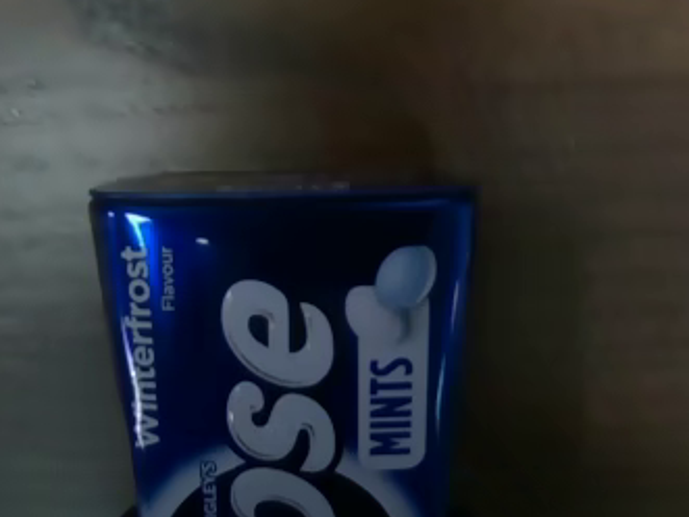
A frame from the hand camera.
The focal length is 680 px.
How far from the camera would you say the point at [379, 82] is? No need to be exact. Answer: 3 inches
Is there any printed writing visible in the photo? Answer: Yes, there is printed writing on the packet.
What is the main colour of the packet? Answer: Dark blue
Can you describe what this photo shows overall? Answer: A shiny packet of mints with pale lettering lies on a dull surface, with its text running sideways up the photo. The lighting is dim, especially on the right, and the lower part of the packet is cut off by the edge of the photo.
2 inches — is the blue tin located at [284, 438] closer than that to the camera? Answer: no
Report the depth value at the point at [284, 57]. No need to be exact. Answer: 3 inches
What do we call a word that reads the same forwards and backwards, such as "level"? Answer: A word that reads the same in both directions is called a palindrome.
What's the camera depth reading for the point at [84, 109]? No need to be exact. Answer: 3 inches
